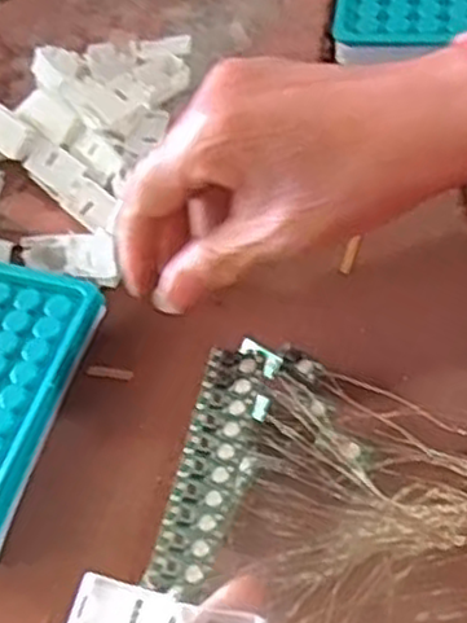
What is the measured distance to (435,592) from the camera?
12.36 inches

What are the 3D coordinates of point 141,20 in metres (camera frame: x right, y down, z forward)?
(-0.050, -0.162, 0.502)

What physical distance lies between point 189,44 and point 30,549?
26.6 centimetres

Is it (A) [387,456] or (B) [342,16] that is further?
(B) [342,16]

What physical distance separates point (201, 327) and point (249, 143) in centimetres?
13.4

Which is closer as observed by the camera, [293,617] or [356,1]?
[293,617]

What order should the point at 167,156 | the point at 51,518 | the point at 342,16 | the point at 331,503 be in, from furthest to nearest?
1. the point at 342,16
2. the point at 51,518
3. the point at 331,503
4. the point at 167,156

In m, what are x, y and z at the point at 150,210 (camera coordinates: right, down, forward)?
(-0.028, -0.034, 0.305)

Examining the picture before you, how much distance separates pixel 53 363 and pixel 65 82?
0.148 m

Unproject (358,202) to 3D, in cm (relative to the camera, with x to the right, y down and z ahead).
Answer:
(4.0, -3.5, 28.0)

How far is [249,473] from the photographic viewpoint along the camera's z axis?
1.080 feet

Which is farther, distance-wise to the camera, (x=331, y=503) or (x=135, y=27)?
(x=135, y=27)

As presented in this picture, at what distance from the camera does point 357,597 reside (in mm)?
315

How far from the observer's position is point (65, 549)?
1.198ft

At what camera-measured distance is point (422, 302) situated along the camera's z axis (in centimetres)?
39.3

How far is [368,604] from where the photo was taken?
315 millimetres

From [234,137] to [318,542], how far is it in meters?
0.149

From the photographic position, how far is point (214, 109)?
11.34 inches

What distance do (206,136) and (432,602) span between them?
0.183 metres

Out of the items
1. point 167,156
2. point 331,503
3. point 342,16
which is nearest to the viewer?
point 167,156

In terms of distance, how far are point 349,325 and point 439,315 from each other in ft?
0.132

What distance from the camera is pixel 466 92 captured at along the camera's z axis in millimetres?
274

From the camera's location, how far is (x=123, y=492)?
376 millimetres
